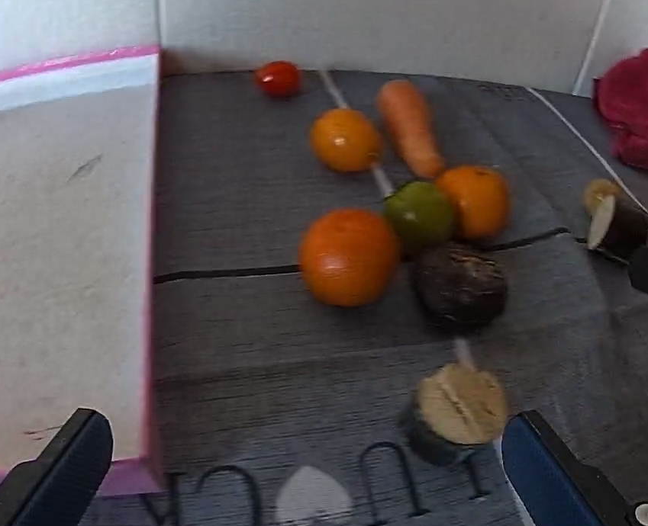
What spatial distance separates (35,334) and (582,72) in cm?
49.6

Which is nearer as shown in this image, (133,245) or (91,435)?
(91,435)

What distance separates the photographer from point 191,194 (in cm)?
23.1

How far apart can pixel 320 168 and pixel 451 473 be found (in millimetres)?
174

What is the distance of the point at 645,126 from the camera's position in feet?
1.027

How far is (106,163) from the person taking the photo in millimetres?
243

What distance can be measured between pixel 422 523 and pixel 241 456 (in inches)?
2.52

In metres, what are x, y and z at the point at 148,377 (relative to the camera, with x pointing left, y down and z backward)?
(0.052, 0.034, -0.129)

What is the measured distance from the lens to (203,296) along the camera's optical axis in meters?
0.188

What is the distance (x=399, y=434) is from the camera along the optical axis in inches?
6.16

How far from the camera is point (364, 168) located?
0.821ft

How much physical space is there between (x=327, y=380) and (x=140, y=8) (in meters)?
0.287

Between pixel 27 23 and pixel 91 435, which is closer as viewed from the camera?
pixel 91 435

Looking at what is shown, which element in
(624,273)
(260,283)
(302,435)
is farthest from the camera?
(624,273)

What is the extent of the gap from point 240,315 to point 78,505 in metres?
0.111

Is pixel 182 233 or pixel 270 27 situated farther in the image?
pixel 270 27

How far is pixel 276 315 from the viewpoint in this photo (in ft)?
0.607

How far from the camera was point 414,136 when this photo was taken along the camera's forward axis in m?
0.259

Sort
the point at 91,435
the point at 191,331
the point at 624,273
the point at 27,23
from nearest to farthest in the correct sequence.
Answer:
the point at 91,435, the point at 191,331, the point at 624,273, the point at 27,23

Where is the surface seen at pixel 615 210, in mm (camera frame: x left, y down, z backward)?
(-155, -29, -214)

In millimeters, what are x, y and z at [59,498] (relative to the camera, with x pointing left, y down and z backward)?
(50, 45, -71)

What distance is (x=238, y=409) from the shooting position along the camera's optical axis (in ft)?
0.509

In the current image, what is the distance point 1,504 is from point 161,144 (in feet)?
0.766
